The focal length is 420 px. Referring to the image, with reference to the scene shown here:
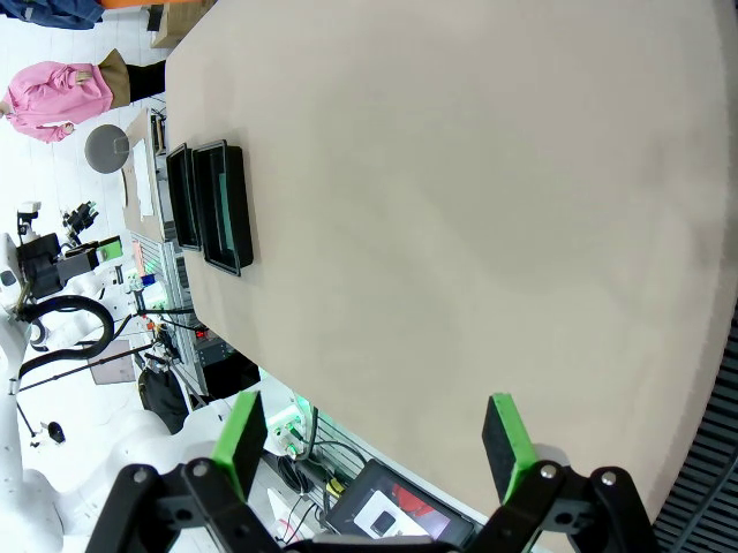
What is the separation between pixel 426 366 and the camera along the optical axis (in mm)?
352

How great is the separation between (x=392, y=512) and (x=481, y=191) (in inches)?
22.66

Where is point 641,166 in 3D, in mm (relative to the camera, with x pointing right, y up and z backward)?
(146, 65, -180)

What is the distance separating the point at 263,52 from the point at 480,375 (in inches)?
16.60

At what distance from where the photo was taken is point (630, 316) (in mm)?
206

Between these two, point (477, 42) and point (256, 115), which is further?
point (256, 115)

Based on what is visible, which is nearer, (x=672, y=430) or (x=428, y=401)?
(x=672, y=430)

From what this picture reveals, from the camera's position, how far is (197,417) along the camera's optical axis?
0.81 meters

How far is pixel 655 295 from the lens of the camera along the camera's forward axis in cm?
19.1

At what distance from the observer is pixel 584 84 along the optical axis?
0.19 meters

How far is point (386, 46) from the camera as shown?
28.8cm

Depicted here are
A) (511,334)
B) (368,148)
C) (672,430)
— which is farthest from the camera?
(368,148)

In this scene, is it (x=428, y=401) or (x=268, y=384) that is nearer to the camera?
(x=428, y=401)

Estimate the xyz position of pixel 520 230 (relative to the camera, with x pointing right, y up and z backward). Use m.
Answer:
(0.098, 0.037, -0.251)

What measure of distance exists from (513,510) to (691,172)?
19.0 cm

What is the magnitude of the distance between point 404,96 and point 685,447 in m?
0.32

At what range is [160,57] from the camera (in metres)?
2.75

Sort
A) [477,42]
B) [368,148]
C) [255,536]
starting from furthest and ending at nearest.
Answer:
[368,148] → [477,42] → [255,536]

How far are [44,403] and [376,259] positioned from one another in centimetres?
311.0

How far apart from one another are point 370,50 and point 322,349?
0.33m

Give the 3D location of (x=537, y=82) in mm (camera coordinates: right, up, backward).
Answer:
(101, 123, -211)

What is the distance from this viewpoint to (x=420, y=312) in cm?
34.2

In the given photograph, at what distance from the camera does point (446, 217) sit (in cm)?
29.5
